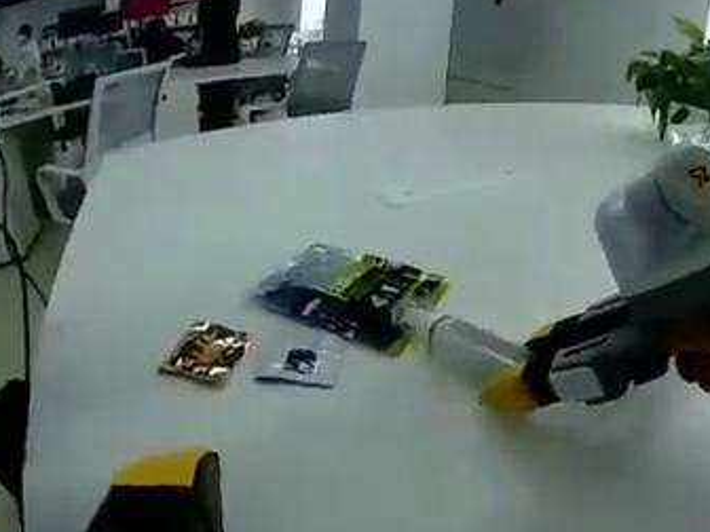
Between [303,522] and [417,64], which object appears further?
[417,64]

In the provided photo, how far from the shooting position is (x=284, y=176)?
0.691 meters

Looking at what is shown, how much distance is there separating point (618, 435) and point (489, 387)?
94 mm

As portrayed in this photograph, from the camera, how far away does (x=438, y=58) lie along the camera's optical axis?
2.893m

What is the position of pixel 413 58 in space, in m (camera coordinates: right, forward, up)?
(0.333, 2.827, 1.423)

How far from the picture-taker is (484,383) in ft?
0.982

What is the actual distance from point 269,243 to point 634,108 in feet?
5.318

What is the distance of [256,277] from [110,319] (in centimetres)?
15.7

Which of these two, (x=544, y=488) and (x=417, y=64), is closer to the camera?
(x=544, y=488)

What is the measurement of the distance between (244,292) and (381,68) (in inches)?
107.77

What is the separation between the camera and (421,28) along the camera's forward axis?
2736mm

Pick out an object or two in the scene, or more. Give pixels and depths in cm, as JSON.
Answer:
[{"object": "sachets", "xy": [351, 292], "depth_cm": 40.2}, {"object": "tube", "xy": [474, 347], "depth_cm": 29.9}, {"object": "potted plant", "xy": [702, 85], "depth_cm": 76.7}]

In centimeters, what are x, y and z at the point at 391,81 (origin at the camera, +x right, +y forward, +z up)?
(20.1, 286.7, 125.0)

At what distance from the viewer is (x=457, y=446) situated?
25.5 centimetres

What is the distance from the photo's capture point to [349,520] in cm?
21.8

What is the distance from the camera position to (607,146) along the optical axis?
871 millimetres

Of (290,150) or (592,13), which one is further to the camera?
(592,13)

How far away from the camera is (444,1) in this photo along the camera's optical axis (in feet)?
8.791
